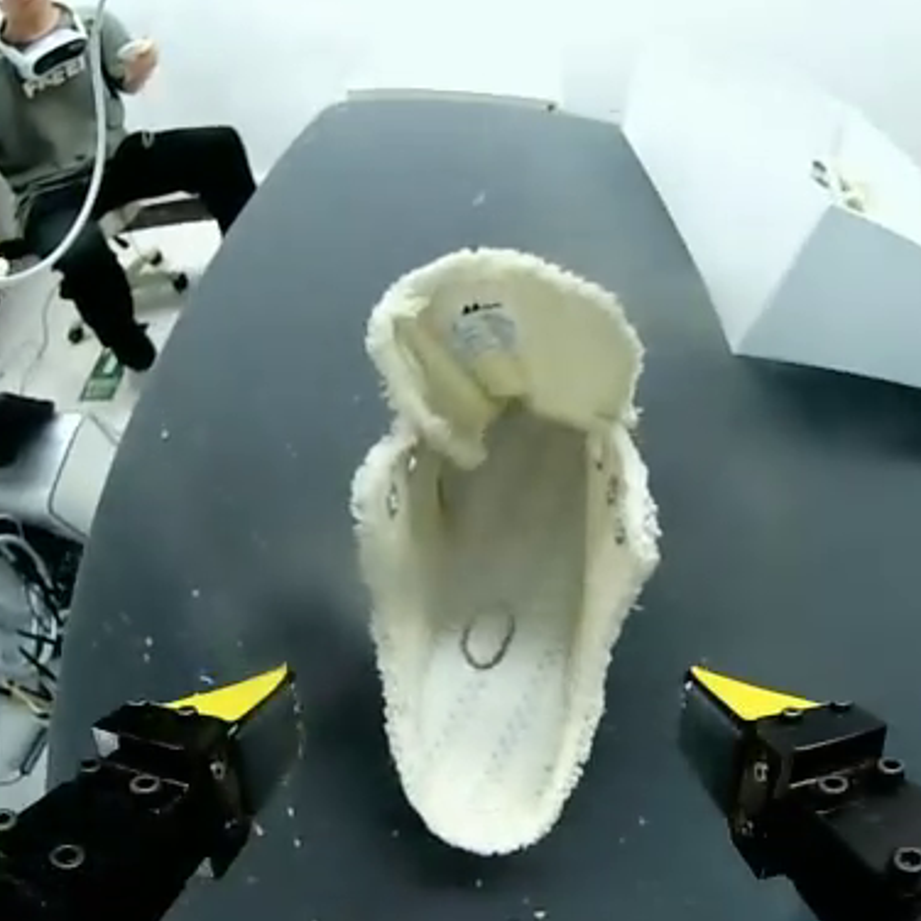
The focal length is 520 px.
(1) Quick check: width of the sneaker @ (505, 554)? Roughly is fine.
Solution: Probably around 9 cm.
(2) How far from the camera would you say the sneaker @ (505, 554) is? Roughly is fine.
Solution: Depth: 24 cm.
